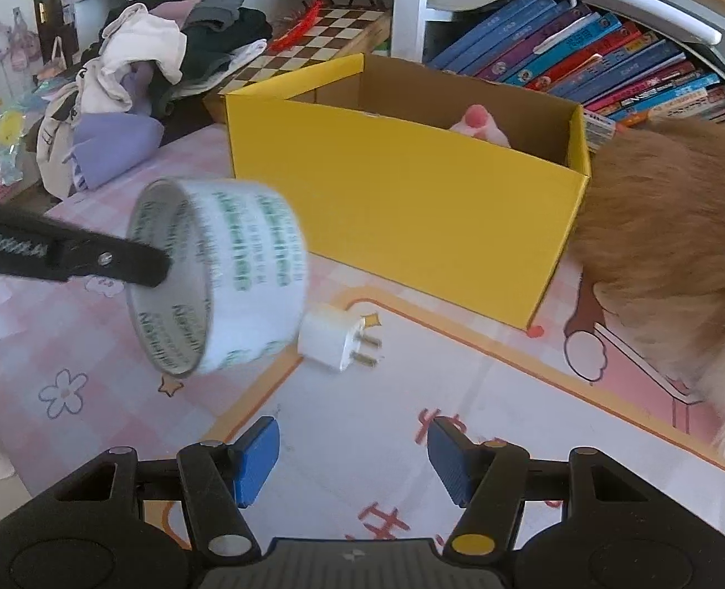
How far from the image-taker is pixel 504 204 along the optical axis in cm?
22.0

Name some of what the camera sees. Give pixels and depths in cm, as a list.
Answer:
- roll (232, 269): 13.3 cm
- white plug adapter (335, 338): 21.8 cm

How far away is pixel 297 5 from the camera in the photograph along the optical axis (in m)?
0.763

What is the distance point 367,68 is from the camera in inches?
16.03

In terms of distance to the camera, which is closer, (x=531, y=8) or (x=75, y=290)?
(x=75, y=290)

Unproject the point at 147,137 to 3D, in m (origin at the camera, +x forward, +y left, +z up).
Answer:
(0.417, 0.250, 0.190)

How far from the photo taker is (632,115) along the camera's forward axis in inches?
17.70

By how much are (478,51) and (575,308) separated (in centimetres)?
44.2

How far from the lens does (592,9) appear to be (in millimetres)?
400

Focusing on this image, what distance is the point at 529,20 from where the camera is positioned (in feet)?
1.502

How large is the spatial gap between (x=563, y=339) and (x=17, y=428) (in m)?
0.371

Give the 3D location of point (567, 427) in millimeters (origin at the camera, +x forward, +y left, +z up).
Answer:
(213, -121, -76)

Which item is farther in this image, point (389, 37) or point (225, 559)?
point (389, 37)

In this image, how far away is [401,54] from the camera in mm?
510

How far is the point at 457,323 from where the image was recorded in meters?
0.269

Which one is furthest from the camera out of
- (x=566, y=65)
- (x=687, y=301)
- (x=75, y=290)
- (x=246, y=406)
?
(x=566, y=65)

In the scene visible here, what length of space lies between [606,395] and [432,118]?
1.049 ft

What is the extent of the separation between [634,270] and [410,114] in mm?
277
